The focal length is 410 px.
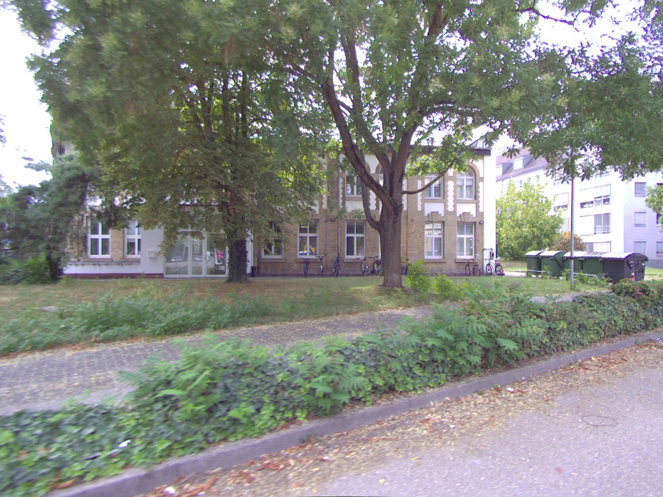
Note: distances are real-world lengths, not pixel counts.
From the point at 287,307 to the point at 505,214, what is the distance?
4001cm

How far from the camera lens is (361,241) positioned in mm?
25167

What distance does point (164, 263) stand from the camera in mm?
23748

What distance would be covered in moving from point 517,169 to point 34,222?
193 feet

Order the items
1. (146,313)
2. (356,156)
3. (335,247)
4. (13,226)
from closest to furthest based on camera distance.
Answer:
(146,313), (356,156), (13,226), (335,247)

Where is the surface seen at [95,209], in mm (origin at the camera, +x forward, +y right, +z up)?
(19552, -11061, 1760)

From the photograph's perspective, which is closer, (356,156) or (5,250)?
(356,156)

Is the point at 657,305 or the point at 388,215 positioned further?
the point at 388,215

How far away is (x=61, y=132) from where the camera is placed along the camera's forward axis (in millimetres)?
10149

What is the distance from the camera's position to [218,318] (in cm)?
730

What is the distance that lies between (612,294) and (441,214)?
1929 centimetres

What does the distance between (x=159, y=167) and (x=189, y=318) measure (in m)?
5.10

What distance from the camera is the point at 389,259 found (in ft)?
39.7

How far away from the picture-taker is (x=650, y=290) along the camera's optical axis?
274 inches

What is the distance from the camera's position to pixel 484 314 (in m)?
4.34

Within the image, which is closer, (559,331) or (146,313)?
(559,331)

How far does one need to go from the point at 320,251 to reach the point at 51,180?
13.5 m

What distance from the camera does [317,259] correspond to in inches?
972

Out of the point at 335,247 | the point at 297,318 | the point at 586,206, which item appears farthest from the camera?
the point at 586,206

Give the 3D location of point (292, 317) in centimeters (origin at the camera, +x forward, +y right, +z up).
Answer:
(774, -73, -125)

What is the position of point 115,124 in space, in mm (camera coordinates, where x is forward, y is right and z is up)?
(4985, -2575, 1420)

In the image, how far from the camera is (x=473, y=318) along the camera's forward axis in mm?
4478

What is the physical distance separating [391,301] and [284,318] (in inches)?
112
